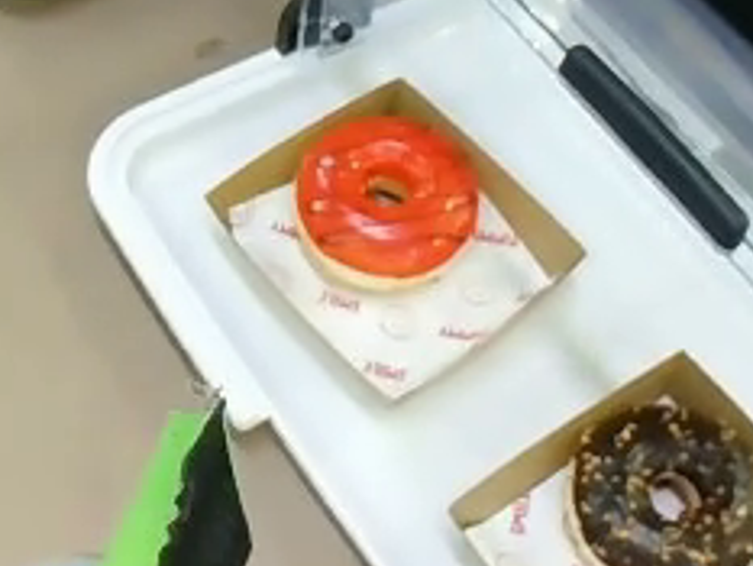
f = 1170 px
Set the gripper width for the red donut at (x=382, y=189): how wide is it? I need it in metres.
Approximately 0.086 m.
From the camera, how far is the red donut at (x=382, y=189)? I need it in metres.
Somewhere near 0.581 m.
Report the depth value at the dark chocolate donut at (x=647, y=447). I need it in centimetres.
Maybe 50.7 cm.
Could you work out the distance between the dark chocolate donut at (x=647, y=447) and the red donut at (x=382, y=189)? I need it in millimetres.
About 184 mm apart.
